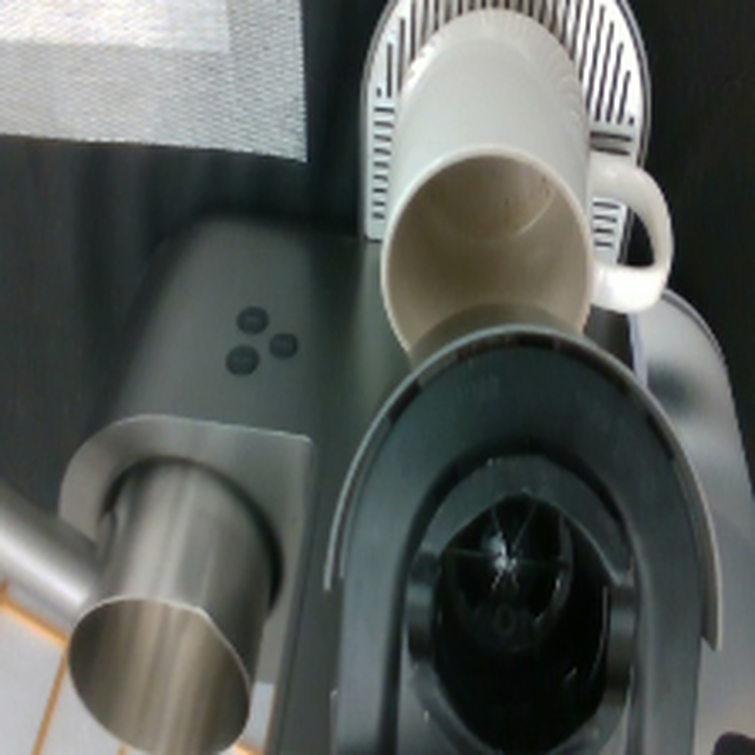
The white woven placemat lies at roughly 0.47 meters from the camera.
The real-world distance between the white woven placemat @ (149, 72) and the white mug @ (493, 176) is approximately 0.20 meters.
